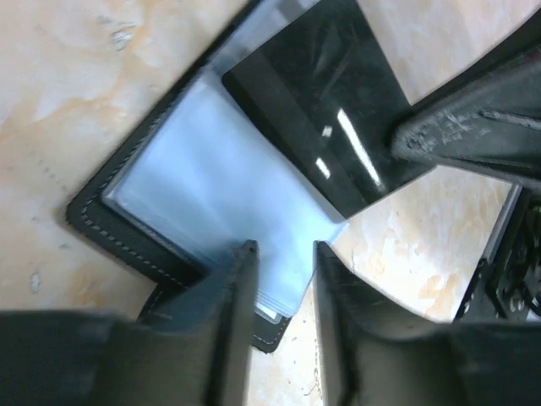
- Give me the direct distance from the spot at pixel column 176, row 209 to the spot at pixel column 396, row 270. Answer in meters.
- Around 0.150 meters.
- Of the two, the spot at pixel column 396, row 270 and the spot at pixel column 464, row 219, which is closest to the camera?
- The spot at pixel column 396, row 270.
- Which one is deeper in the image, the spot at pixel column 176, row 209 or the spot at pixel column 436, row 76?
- The spot at pixel column 436, row 76.
